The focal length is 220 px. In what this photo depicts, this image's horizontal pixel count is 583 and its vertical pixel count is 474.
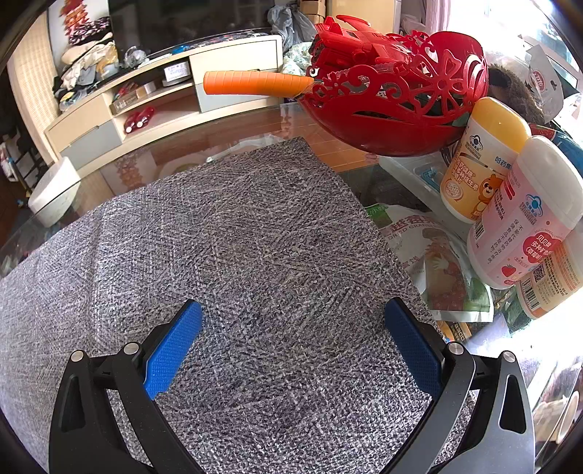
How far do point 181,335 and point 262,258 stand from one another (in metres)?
0.065

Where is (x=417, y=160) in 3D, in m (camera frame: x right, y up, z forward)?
(0.127, 0.079, 0.189)

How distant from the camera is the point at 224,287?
12.1 centimetres

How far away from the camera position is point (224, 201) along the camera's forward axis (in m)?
0.160

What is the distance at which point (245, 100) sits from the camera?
1069 millimetres

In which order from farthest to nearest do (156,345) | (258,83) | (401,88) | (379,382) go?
(258,83) → (401,88) → (379,382) → (156,345)

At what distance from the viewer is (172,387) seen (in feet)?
0.283

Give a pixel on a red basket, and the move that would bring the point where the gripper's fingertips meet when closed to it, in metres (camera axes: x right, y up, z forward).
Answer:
[401, 98], offset (0.073, 0.131, -0.013)

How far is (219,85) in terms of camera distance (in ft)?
0.464

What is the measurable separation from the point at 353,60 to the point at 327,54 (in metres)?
0.028

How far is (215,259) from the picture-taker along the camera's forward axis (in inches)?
5.19

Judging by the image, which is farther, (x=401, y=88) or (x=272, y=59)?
(x=272, y=59)

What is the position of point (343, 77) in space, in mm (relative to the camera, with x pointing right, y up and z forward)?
(34, 106, 116)

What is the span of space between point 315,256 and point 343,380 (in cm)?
7.2

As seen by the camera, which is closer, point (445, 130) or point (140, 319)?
point (140, 319)

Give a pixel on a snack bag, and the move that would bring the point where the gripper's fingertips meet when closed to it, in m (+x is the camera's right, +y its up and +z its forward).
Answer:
(437, 263), offset (0.097, 0.021, -0.003)

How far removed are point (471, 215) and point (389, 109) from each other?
0.100 meters

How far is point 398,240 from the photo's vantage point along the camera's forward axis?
13.7 centimetres

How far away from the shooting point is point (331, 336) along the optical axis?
104 millimetres
